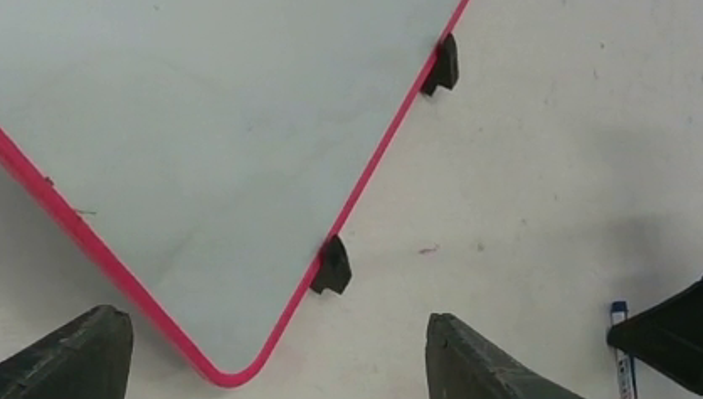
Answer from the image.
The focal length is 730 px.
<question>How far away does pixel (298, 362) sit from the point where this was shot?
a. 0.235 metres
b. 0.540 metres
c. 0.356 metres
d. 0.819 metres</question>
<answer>c</answer>
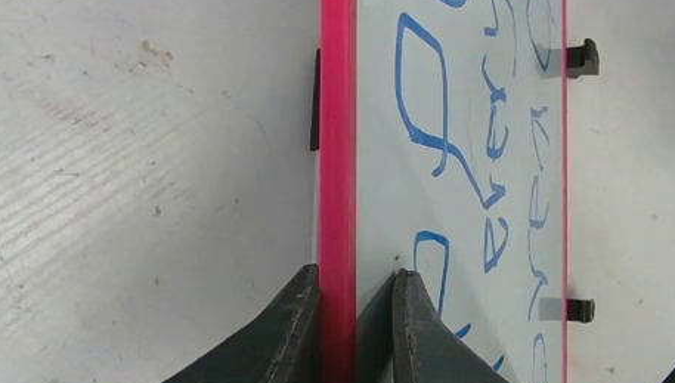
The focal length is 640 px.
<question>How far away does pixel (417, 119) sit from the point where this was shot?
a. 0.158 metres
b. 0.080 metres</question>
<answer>a</answer>
